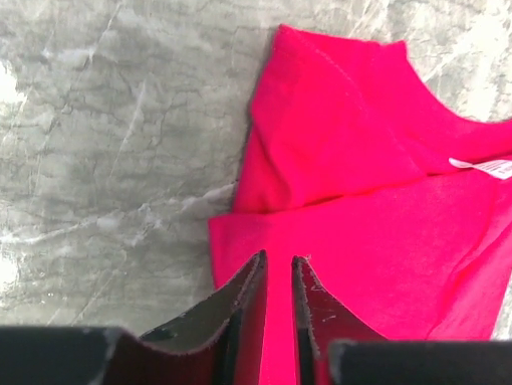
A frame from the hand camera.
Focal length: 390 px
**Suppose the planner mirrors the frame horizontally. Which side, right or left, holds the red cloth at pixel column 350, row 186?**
left

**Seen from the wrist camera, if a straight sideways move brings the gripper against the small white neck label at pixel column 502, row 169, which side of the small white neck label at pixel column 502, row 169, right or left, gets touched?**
left

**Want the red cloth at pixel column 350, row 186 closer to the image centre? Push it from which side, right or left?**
right

